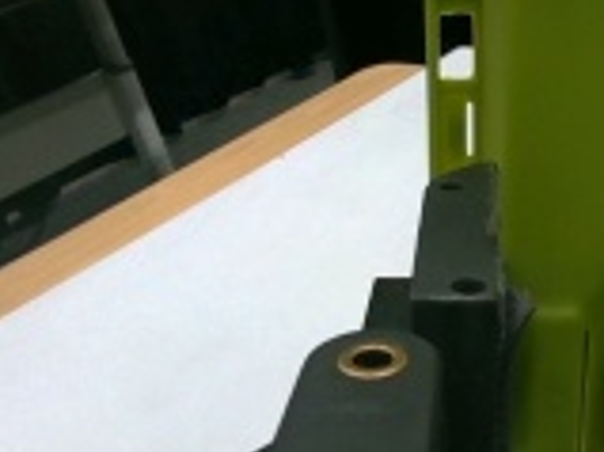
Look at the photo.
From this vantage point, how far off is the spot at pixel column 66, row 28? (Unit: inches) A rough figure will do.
Looks like 80 in.
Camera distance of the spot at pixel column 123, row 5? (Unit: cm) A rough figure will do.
The depth is 236 cm.
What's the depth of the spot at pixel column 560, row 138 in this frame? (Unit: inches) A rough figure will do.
About 3 in.
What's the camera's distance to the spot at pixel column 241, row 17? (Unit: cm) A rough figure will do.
Depth: 258 cm.
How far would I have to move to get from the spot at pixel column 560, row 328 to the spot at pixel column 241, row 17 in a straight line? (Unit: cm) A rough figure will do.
About 258 cm apart.
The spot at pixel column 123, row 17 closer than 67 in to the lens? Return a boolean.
False
